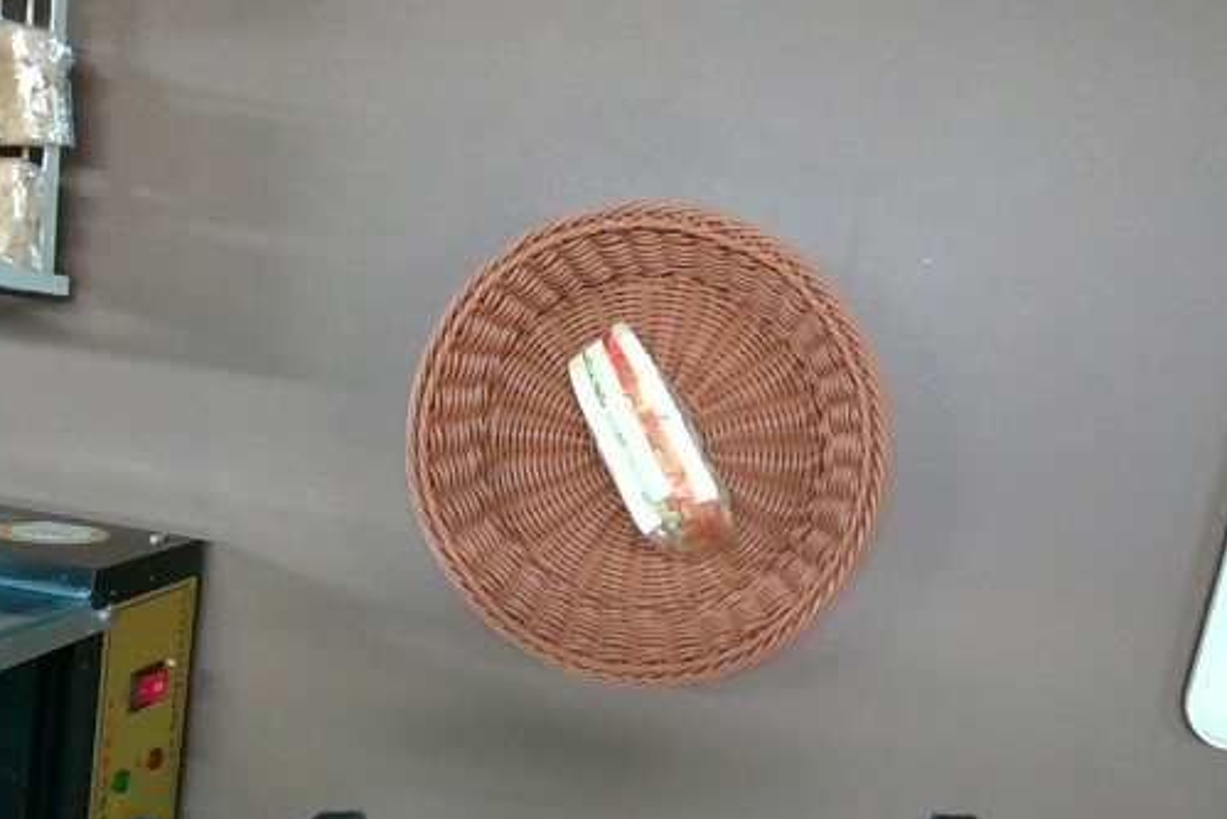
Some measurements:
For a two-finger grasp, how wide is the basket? About 29.0 centimeters.
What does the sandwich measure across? My estimate is 5.4 centimeters.
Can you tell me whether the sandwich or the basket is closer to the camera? The sandwich, by the look of it.
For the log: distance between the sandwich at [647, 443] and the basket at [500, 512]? My estimate is 14.2 centimeters.
